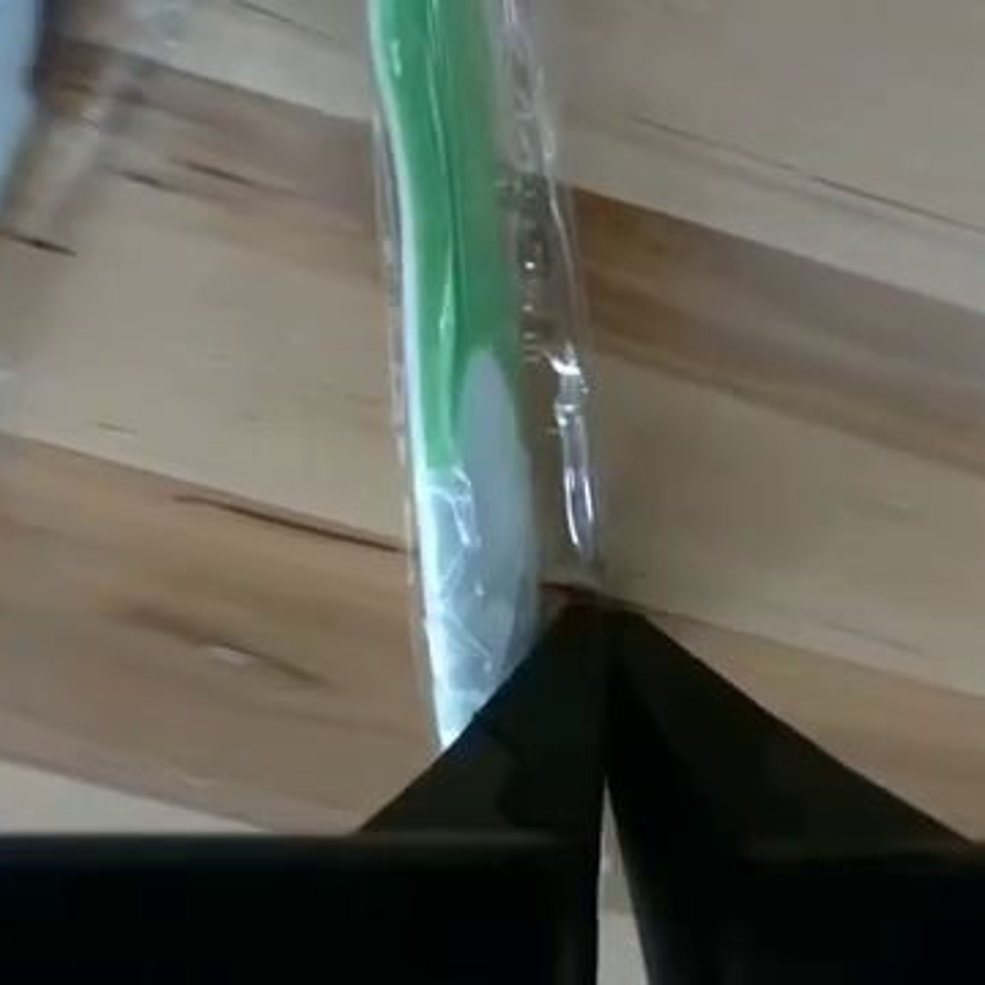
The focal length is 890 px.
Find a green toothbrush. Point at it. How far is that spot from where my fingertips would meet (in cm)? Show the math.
Where the fingertips would meet: pixel (625, 656), depth ≈ 11.0 cm
Green toothbrush: pixel (436, 56), depth ≈ 8.7 cm
Ahead = object depth - fingertip depth = 8.7 - 11.0 = -2.3 cm
Right of the fingertips ≈ -2.1 cm
Down from the fingertips ≈ -6.3 cm
Total distance = √(ahead² + right² + down²) = √((-2.3)² + (-2.1)² + (-6.3)²) = 7.0 cm
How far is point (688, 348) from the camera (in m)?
0.10
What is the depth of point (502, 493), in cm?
10.0
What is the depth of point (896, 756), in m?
0.11
